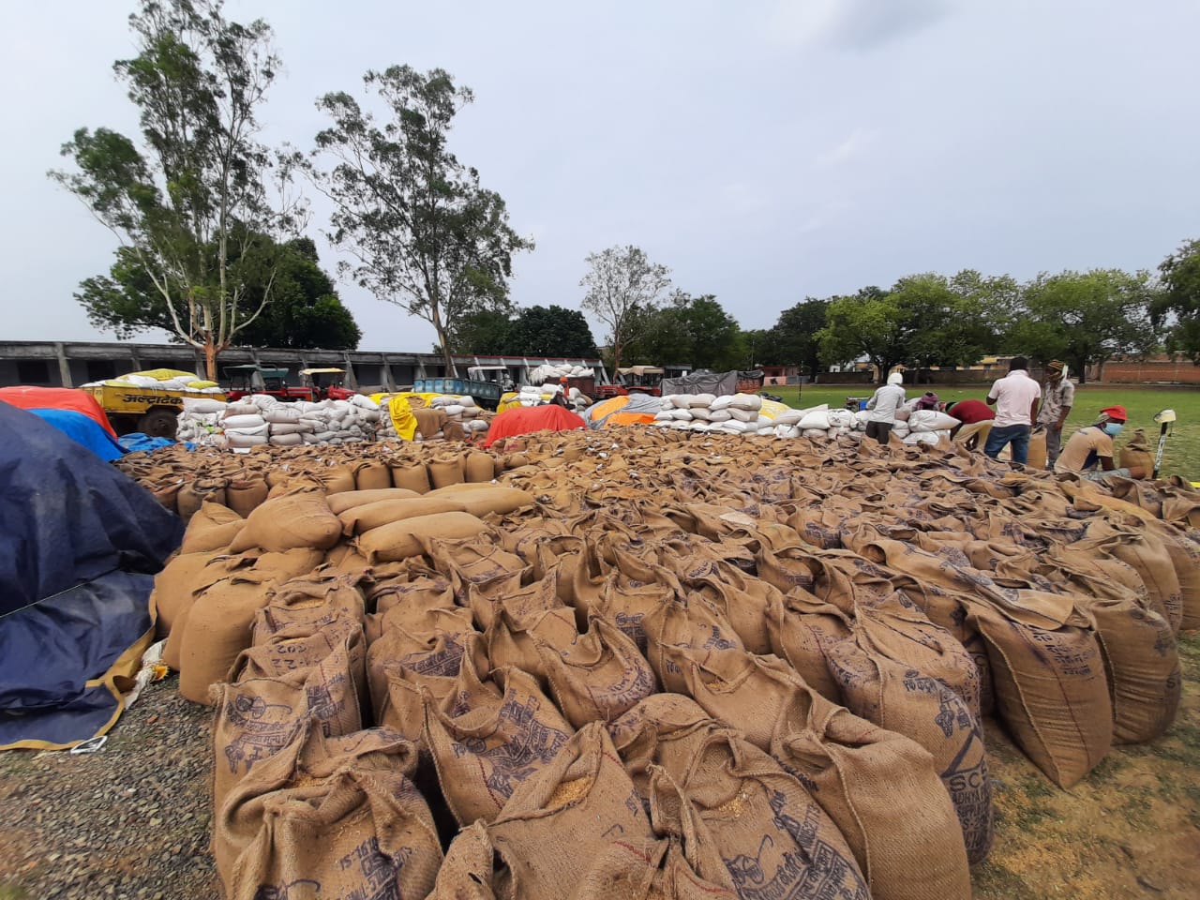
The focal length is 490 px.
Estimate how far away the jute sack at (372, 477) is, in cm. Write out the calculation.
Edges: (353, 475), (391, 475)
True size: about 33.7 cm
Size in the image = 391 - 353 = 38 px
Depth = focal length * true size / size in the image = 490 * 33.7 / 38 = 434.6 cm
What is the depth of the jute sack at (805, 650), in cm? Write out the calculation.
Edges: (775, 590), (841, 704)
True size: about 44.8 cm
Size in the image = sqrt((841 - 775)^2 + (704 - 590)^2) = 132 px
Depth = focal length * true size / size in the image = 490 * 44.8 / 132 = 166.3 cm
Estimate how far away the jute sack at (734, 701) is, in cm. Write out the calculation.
Edges: (660, 648), (782, 723)
True size: about 40.9 cm
Size in the image = sqrt((782 - 660)^2 + (723 - 648)^2) = 143 px
Depth = focal length * true size / size in the image = 490 * 40.9 / 143 = 140.1 cm
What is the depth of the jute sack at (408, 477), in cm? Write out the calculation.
Edges: (392, 477), (429, 477)
True size: about 34.5 cm
Size in the image = 429 - 392 = 37 px
Depth = focal length * true size / size in the image = 490 * 34.5 / 37 = 456.9 cm
